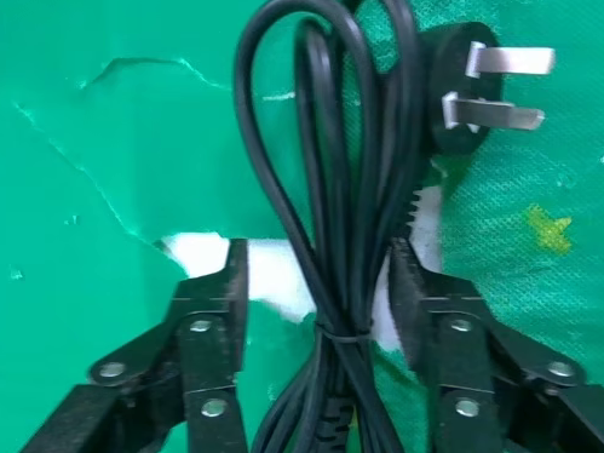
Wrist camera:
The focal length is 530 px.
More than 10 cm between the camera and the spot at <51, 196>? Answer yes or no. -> Yes.
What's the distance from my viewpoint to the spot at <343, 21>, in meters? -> 0.149 m.
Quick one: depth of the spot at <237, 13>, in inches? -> 7.3 in.
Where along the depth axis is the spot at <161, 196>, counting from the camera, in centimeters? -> 20.6 cm.
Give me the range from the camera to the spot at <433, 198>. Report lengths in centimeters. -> 17.6 cm.
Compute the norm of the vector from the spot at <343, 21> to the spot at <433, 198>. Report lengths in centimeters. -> 6.3 cm.
